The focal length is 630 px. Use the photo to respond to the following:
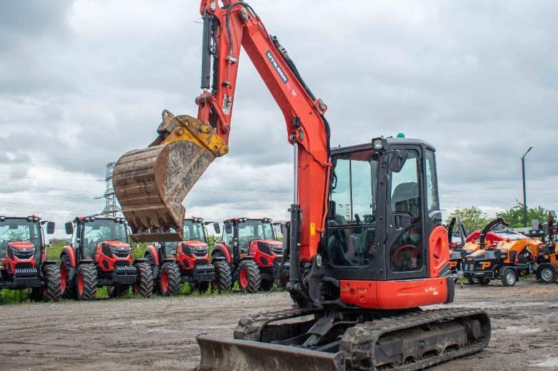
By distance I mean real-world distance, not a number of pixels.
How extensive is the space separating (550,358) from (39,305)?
44.5 ft

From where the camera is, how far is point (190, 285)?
20.6 metres

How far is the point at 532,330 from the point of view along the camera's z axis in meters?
9.99

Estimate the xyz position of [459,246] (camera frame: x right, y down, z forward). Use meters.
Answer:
(6.95, 2.37, 24.09)

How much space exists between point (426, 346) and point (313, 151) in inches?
105

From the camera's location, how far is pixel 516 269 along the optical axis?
20.9m

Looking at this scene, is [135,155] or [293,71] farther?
[293,71]

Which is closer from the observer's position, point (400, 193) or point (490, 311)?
point (400, 193)

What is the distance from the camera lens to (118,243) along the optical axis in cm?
1864

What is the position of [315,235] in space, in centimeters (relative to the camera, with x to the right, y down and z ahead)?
(44, 60, 759)

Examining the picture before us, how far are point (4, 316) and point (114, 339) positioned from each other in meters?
5.34

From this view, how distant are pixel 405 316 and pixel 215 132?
312 centimetres

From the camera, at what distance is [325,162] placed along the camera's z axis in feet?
25.6

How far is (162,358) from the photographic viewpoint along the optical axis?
825 centimetres

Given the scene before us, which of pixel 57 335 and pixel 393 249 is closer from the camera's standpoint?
pixel 393 249

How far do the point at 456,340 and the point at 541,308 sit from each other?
20.9ft

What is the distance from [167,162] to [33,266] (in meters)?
12.8

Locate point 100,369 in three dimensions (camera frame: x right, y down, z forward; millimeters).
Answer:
(-2115, 2194, 7585)

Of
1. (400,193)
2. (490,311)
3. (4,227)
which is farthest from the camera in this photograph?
(4,227)

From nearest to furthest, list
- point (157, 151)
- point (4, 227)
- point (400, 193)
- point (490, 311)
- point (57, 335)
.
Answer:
point (157, 151), point (400, 193), point (57, 335), point (490, 311), point (4, 227)

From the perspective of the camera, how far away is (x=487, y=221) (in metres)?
53.4

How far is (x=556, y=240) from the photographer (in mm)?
22099

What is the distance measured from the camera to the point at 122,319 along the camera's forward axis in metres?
13.0
